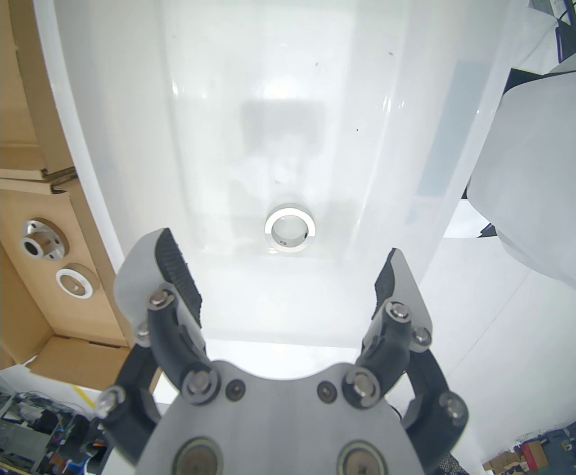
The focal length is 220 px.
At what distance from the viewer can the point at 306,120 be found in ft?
0.559

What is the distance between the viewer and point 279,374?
345 millimetres

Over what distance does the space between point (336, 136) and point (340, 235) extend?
0.304 feet

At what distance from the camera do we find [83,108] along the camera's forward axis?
0.556 feet

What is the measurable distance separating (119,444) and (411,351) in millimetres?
95

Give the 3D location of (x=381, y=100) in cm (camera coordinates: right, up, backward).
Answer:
(7.8, 10.8, -16.1)

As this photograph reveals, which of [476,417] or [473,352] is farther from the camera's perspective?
[476,417]

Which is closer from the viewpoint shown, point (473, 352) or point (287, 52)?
point (287, 52)

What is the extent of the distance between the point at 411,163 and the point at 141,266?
0.693 feet

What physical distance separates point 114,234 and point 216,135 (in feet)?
0.526

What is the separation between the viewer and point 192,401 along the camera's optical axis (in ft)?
0.176

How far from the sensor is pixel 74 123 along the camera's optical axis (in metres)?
0.174

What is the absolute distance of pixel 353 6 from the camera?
133 mm

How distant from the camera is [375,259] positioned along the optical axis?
231 millimetres

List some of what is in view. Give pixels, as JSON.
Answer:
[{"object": "flanged hub", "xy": [40, 235]}, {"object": "metal ring", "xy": [290, 227]}]

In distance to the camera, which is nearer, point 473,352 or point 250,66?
point 250,66

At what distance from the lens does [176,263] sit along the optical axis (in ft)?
0.325

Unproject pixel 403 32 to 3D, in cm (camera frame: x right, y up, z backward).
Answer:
(8.6, 14.7, -13.9)
